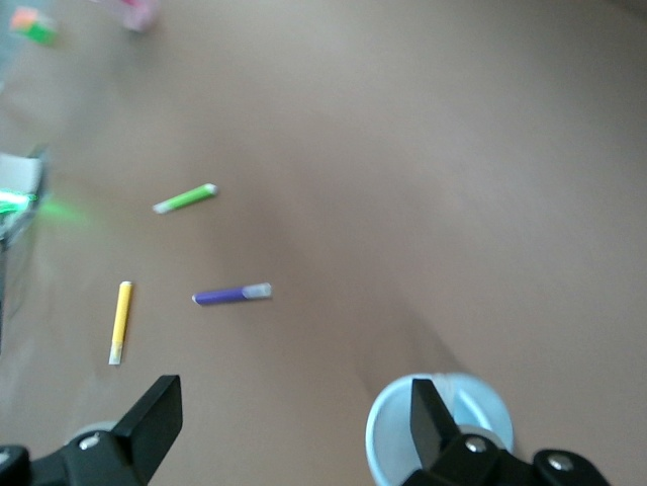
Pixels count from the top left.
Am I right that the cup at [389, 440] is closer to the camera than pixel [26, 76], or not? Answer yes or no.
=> Yes.
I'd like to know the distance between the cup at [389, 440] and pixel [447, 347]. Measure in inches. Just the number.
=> 4.0
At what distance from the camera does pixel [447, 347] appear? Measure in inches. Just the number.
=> 13.9
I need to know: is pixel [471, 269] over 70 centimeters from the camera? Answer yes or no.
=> No.
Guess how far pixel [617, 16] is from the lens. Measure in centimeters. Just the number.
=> 33.8
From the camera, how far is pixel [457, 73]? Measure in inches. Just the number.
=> 16.1
